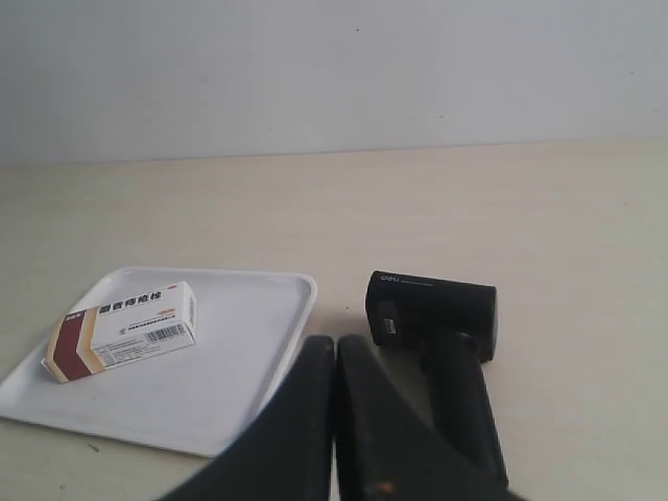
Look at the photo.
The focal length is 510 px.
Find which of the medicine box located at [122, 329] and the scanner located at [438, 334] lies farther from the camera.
The medicine box.

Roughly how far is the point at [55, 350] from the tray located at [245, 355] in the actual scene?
0.160 metres.

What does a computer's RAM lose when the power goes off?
its stored data

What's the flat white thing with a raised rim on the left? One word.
tray

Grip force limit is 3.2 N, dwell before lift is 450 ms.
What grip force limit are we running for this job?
3.2 N

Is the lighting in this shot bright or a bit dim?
a bit dim

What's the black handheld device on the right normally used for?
scanning barcodes

